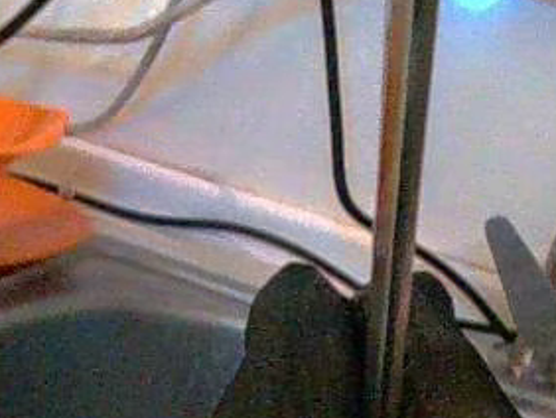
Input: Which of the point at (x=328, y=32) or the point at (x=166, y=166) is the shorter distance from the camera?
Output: Of the point at (x=328, y=32) and the point at (x=166, y=166), nearest the camera position is the point at (x=328, y=32).
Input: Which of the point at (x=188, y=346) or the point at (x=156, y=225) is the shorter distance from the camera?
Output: Of the point at (x=188, y=346) and the point at (x=156, y=225), nearest the camera position is the point at (x=188, y=346).
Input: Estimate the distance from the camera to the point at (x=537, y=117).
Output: In this image, the depth of the point at (x=537, y=117) is roughly 443 mm.
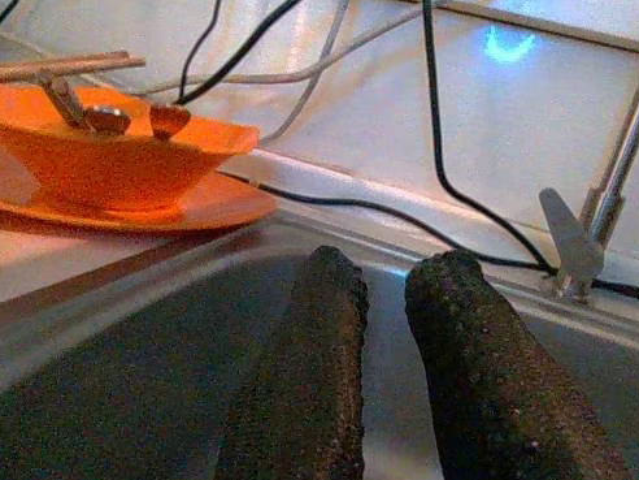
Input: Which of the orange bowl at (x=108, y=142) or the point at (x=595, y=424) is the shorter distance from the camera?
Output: Of the orange bowl at (x=108, y=142) and the point at (x=595, y=424), nearest the camera position is the point at (x=595, y=424).
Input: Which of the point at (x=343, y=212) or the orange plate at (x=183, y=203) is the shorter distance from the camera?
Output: Of the point at (x=343, y=212) and the orange plate at (x=183, y=203), nearest the camera position is the orange plate at (x=183, y=203).
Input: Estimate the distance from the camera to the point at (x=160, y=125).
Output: In this image, the depth of the point at (x=160, y=125) is roughly 283 mm.
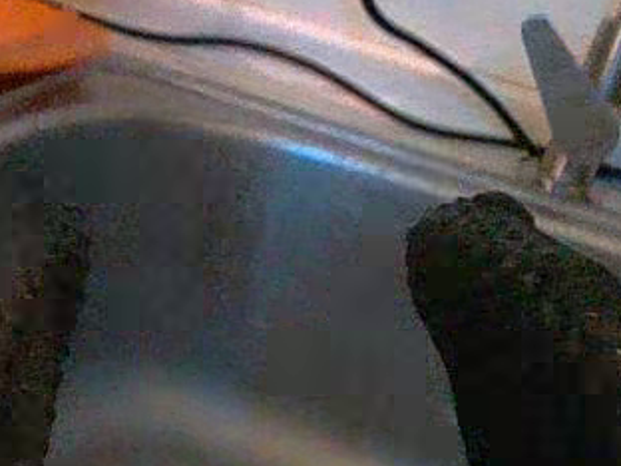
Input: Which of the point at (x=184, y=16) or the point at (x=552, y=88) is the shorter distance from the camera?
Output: Of the point at (x=184, y=16) and the point at (x=552, y=88), nearest the camera position is the point at (x=552, y=88).
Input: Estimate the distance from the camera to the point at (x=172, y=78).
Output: In this image, the depth of the point at (x=172, y=78) is roughly 407 mm.
